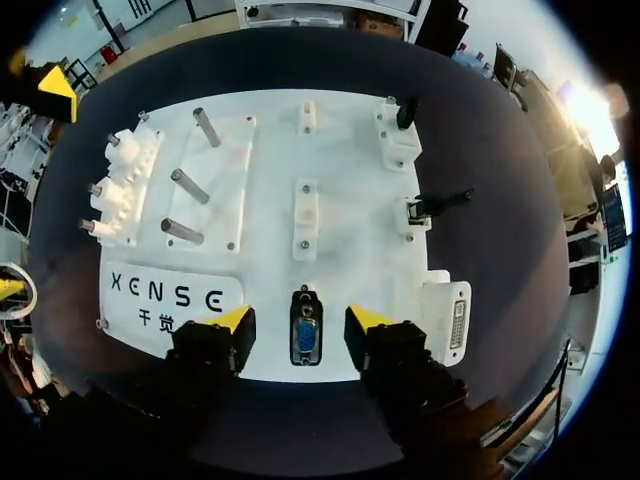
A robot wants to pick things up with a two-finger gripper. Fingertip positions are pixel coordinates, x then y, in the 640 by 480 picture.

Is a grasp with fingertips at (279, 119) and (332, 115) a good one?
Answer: Yes

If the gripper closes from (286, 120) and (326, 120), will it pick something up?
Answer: Yes

